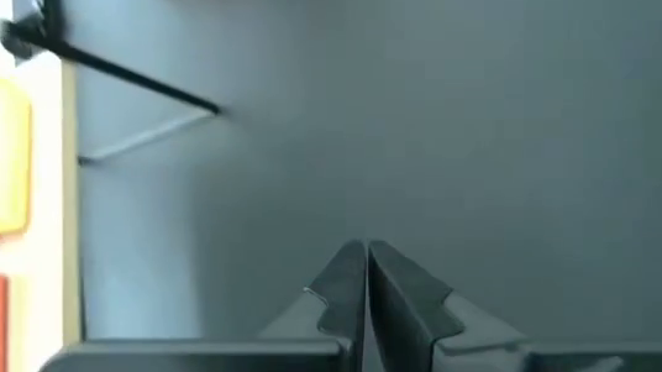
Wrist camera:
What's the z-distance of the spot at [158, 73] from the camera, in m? 0.42 metres
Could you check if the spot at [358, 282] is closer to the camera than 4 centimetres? no
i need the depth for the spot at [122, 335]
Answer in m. 0.40 metres
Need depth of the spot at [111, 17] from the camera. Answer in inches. 18 inches
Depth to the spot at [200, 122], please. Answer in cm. 39 centimetres
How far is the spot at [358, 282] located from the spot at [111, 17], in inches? 20 inches
